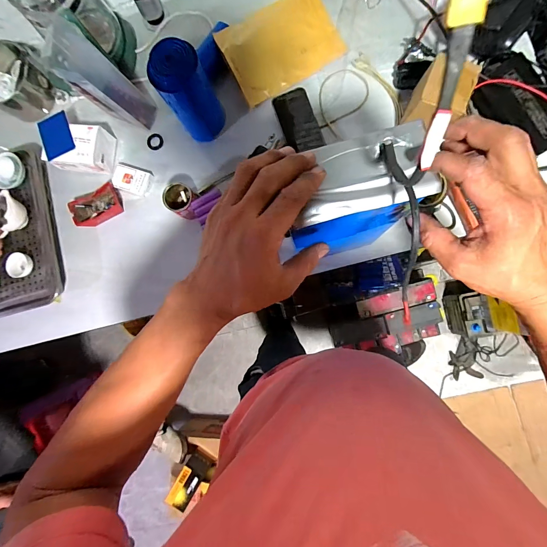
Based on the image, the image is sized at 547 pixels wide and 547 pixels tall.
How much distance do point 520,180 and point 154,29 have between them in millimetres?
881

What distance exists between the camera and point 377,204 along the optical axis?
0.998ft

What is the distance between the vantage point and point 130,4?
0.718m

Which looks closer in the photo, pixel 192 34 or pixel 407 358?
pixel 192 34

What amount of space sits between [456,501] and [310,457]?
101 mm

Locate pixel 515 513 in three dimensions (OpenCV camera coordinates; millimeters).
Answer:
(157, 156, 197)

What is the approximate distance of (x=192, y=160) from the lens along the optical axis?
2.734 ft

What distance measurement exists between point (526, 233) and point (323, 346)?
1.196m

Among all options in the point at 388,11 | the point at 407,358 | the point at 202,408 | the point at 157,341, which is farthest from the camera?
the point at 202,408

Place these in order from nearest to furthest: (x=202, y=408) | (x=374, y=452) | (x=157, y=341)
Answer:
(x=374, y=452) < (x=157, y=341) < (x=202, y=408)

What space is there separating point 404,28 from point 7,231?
97.8 cm

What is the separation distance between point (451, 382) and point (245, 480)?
4.418ft

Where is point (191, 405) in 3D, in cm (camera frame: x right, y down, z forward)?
(-38.4, 61.6, 142.2)

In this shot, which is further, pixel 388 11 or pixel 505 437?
pixel 505 437

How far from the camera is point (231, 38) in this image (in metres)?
0.665

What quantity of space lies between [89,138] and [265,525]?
0.766 metres

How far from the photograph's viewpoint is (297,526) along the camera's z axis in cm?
18.9

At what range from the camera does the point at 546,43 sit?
62.2 centimetres

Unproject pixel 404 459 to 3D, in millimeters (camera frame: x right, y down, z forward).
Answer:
(102, 144, 236)

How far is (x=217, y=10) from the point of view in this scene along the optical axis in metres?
0.720

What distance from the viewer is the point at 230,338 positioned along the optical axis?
145.9cm

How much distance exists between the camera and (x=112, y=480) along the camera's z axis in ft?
1.061
